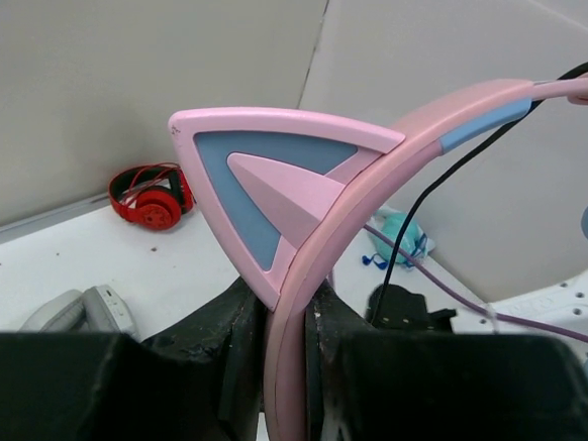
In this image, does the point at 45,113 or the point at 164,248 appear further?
the point at 164,248

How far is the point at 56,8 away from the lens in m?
0.555

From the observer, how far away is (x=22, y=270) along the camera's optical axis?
0.670 metres

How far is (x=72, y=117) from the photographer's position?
682mm

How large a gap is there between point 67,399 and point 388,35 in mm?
938

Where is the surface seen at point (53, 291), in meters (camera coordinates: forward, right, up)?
(0.660, -0.400, -0.118)

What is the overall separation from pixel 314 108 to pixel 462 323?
2.460 feet

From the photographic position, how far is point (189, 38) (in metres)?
0.734

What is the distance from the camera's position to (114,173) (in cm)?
83.2

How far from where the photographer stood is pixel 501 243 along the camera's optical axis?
0.833 meters

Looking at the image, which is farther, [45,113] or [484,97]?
[45,113]

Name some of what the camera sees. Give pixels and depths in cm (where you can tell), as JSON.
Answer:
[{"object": "band", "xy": [287, 374]}, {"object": "cat ear", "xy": [273, 192], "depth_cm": 9.3}]

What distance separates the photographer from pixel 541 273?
79.7 cm

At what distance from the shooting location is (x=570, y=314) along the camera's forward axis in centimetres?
41.9

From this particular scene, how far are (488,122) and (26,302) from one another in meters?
0.737

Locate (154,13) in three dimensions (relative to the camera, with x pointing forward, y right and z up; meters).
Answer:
(0.655, -0.230, 0.340)

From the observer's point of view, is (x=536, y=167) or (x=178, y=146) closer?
(x=178, y=146)
